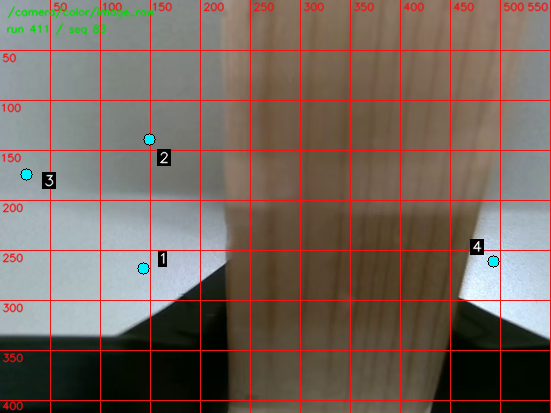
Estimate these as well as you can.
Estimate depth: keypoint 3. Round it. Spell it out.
five inches

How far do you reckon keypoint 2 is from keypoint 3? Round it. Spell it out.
two inches

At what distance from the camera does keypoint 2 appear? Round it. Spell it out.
four inches

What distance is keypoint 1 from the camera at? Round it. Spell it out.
five inches

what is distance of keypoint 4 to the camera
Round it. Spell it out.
five inches

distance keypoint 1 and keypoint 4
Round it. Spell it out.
five inches

